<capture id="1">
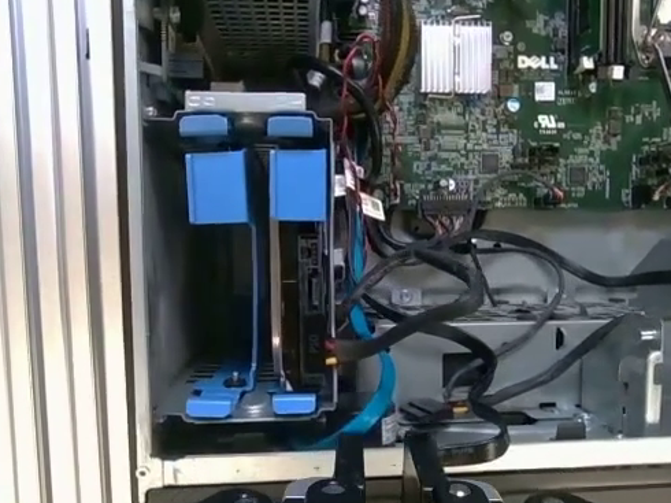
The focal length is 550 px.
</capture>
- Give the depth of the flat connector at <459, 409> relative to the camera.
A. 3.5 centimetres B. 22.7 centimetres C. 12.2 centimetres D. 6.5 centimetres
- B
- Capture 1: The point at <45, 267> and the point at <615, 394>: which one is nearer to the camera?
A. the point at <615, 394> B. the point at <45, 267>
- A
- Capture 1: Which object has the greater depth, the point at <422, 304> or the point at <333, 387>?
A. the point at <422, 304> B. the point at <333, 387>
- A
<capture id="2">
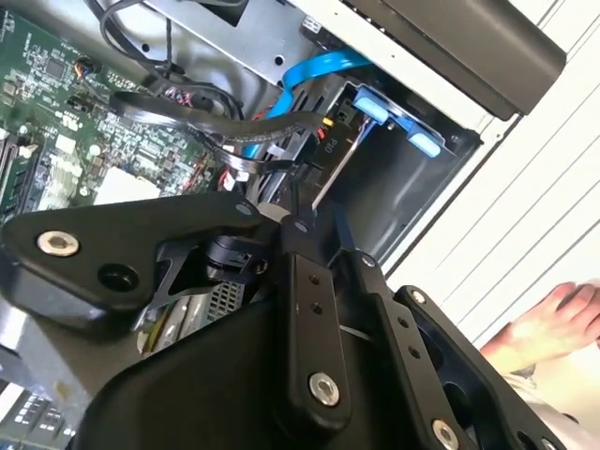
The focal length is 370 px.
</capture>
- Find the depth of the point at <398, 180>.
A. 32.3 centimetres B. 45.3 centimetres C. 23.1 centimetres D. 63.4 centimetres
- C
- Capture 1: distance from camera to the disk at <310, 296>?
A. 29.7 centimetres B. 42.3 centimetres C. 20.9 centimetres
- C
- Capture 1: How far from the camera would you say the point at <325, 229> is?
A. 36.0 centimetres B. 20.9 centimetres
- B
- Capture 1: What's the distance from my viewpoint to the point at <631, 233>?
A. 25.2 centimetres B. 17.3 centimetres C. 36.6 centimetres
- C
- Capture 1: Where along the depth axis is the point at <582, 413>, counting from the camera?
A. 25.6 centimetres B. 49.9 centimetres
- A
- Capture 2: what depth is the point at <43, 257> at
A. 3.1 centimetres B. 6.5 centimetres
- B
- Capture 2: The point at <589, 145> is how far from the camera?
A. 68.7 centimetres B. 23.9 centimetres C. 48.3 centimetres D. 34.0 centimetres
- D
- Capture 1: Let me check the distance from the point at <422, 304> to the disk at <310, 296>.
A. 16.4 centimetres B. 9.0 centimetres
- A
